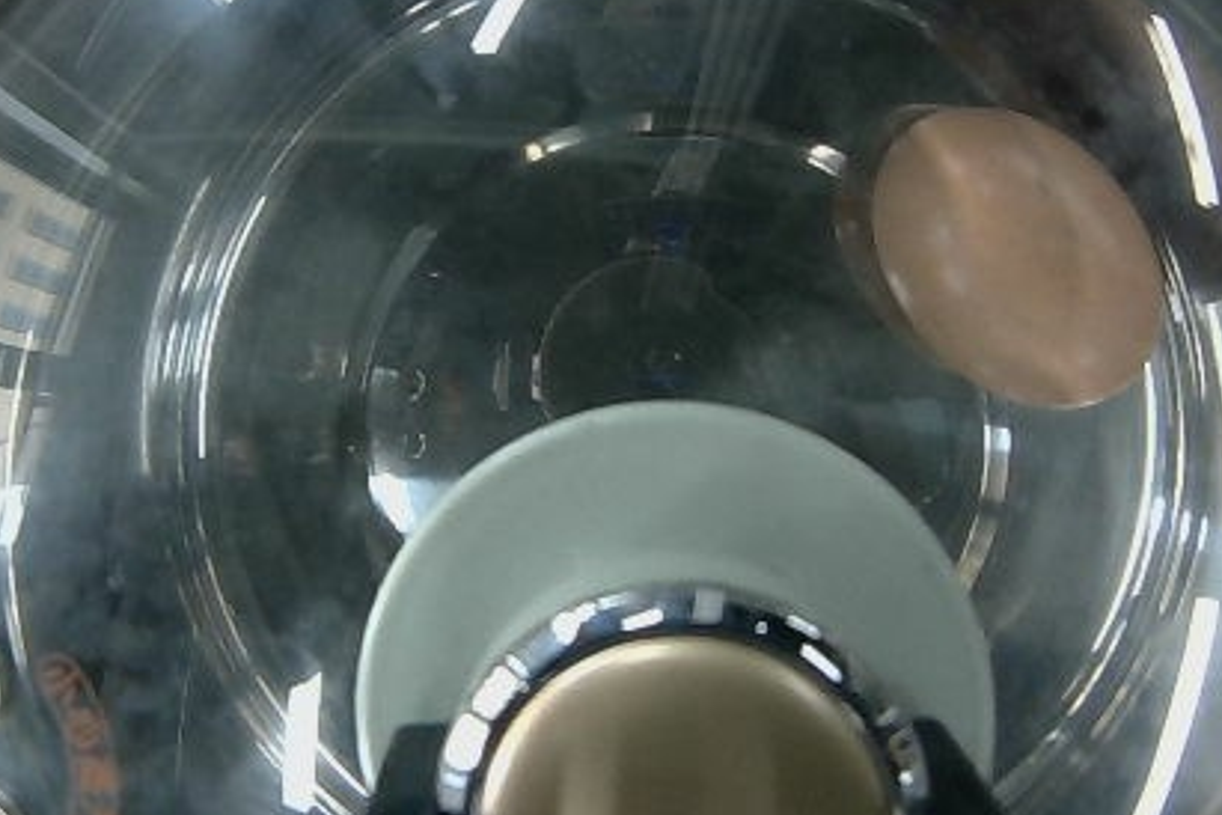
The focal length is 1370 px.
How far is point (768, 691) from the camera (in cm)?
12.9
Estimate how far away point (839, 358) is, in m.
0.261
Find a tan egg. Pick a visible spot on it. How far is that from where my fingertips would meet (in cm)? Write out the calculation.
Where the fingertips would meet: pixel (667, 799), depth ≈ 16.0 cm
Tan egg: pixel (1015, 260), depth ≈ 22.4 cm
Forward = object depth − fingertip depth = 22.4 − 16.0 = 6.4 cm
Right of the fingertips ≈ 6.1 cm
Down from the fingertips ≈ -6.4 cm
Total distance = √(forward² + right² + down²) = √(6.4² + 6.1² + (-6.4)²) = 10.9 cm
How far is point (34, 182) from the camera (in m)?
0.191
